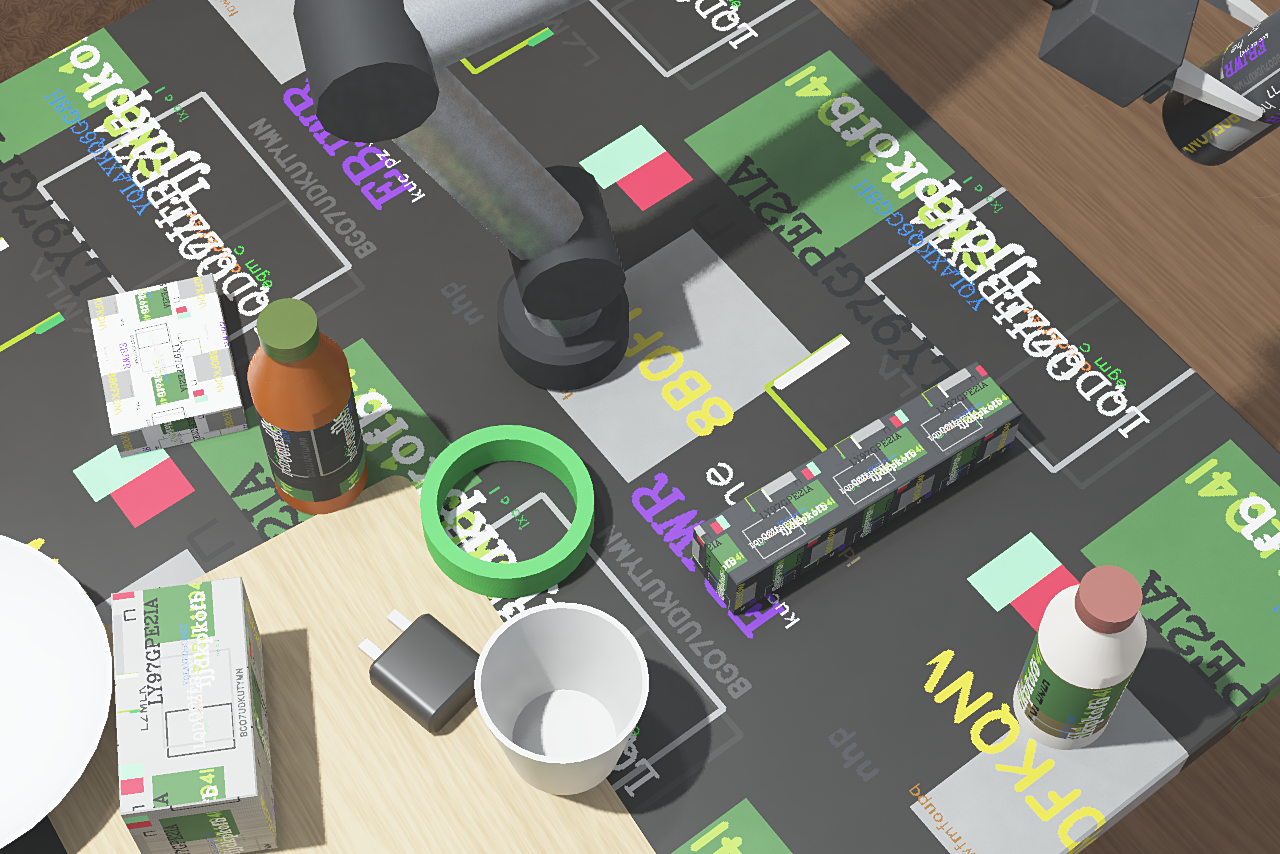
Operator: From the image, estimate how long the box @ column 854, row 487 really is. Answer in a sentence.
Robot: It's 0.195 metres long.
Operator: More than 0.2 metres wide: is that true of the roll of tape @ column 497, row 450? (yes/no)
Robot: No.
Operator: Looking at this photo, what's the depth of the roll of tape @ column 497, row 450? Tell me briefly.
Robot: Close to 1.243 metres.
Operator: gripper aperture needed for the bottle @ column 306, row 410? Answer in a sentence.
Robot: It's about 0.050 metres across.
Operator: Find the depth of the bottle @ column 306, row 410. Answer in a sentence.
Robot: It's 1.142 metres away.
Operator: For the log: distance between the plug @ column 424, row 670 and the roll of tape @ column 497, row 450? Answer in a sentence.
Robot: My estimate is 0.141 metres.
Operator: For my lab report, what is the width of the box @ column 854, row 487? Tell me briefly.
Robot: 0.051 metres wide.
